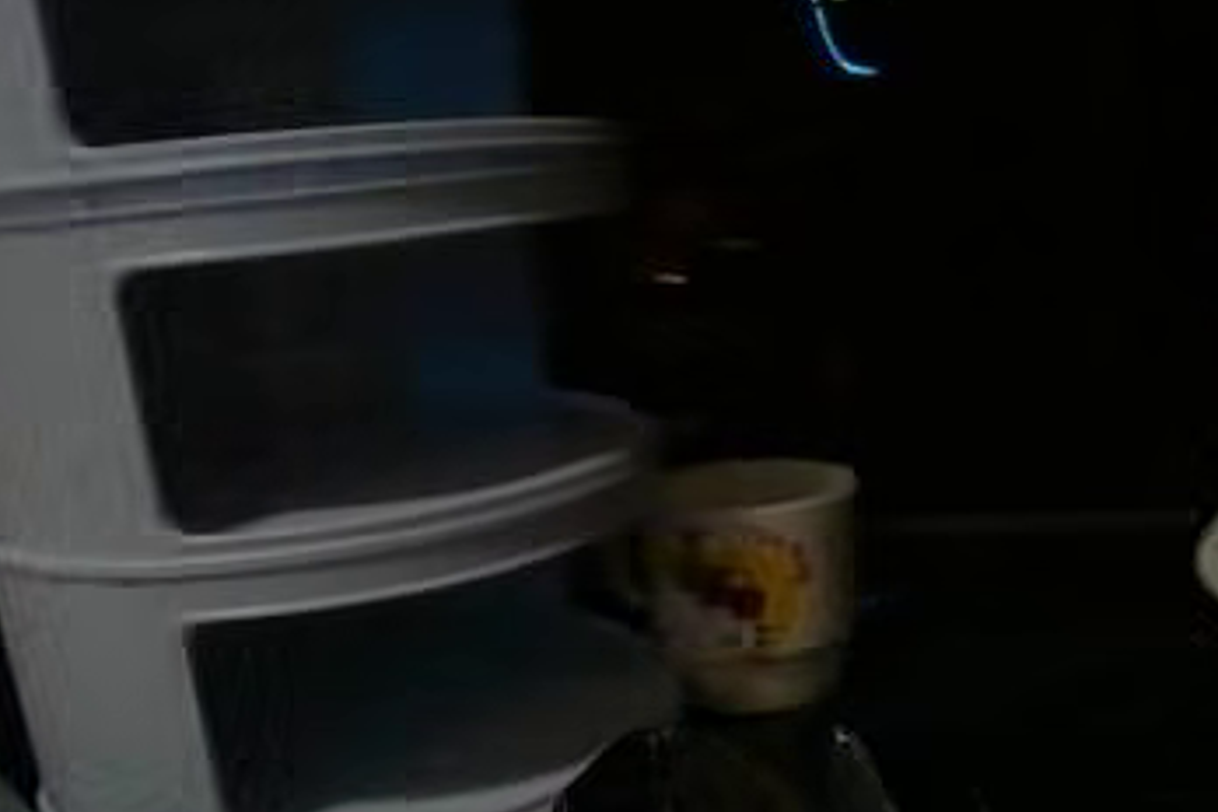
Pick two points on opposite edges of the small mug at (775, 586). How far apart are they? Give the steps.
Real size ≈ 7.8 cm
Opposite edges: (645, 586), (852, 586)
Apparent size = 852 − 645 = 207 px
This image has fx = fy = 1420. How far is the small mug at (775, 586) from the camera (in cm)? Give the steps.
Distance from the camera = focal length × real size / apparent size = 1420 × 7.8 / 207 = 53.5 cm
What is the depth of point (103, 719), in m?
0.43
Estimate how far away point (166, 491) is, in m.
0.40
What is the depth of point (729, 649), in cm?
52.9
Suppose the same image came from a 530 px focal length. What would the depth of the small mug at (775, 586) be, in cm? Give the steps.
Distance from the camera = focal length × real size / apparent size = 530 × 7.8 / 207 = 20.0 cm
